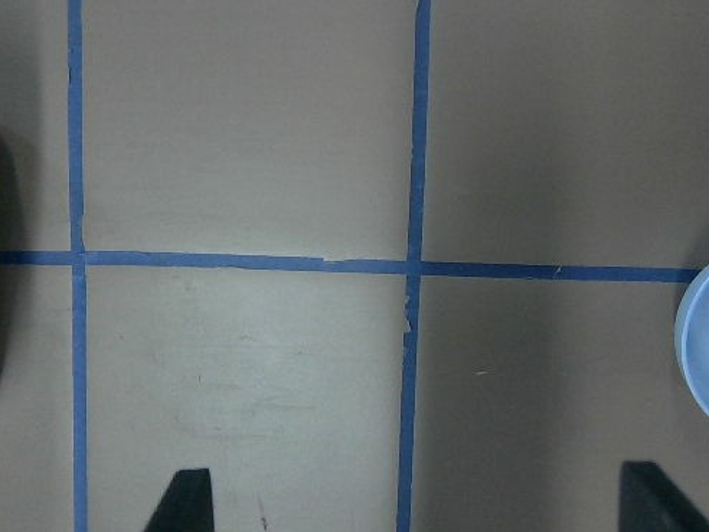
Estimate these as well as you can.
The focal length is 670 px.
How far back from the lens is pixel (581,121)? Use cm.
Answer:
45.4 cm.
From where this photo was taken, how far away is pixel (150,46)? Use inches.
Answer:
18.2 in.
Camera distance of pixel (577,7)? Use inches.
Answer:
17.5 in.
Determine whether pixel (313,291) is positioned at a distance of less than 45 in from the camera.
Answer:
Yes.
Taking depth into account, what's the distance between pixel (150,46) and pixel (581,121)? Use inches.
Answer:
11.9 in.
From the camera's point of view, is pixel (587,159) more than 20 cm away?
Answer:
Yes.
